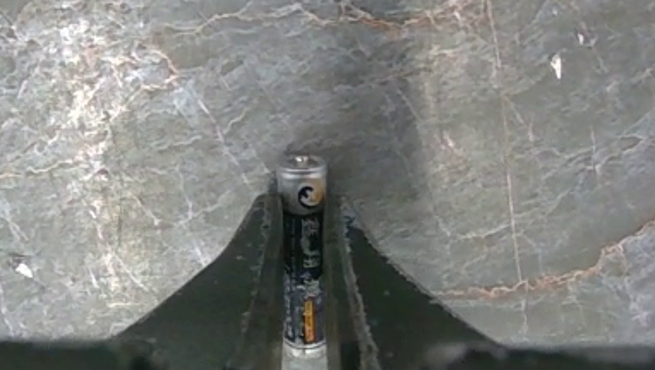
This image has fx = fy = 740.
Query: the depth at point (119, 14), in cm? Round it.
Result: Roughly 14 centimeters
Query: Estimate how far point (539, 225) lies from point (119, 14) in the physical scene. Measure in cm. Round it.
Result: Roughly 9 centimeters
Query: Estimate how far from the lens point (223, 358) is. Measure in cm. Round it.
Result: Roughly 7 centimeters
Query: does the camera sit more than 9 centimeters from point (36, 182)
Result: Yes
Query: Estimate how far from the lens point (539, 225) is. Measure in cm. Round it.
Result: Roughly 16 centimeters
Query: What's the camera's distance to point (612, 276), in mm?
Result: Roughly 159 millimeters
